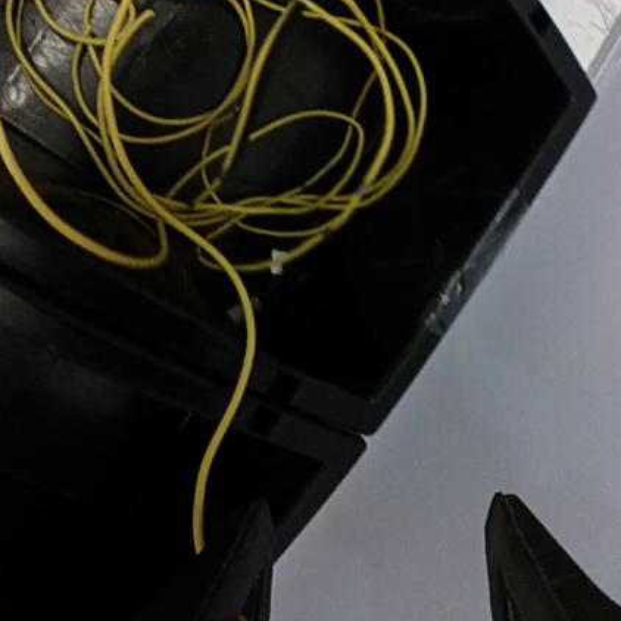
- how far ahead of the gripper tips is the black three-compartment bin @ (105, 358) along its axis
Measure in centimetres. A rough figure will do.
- Around 1cm to go.
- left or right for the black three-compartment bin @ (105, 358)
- Left, as far as I can tell.
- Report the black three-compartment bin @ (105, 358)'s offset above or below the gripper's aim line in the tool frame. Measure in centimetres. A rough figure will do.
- It's 3cm up.
